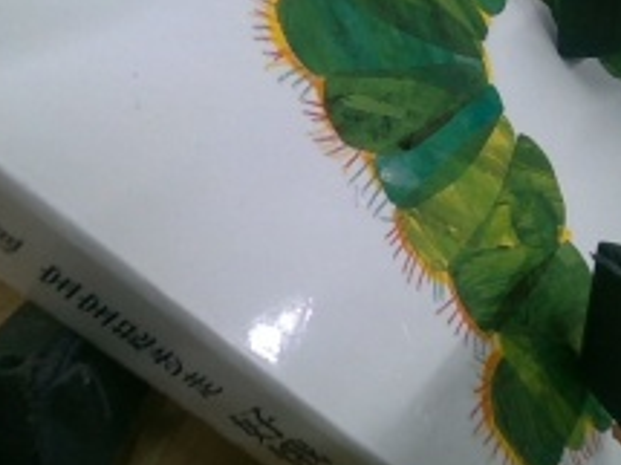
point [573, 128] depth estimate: 0.125 m.
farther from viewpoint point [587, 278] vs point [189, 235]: Point [587, 278].
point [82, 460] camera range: 0.067 m.
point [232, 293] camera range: 0.066 m.
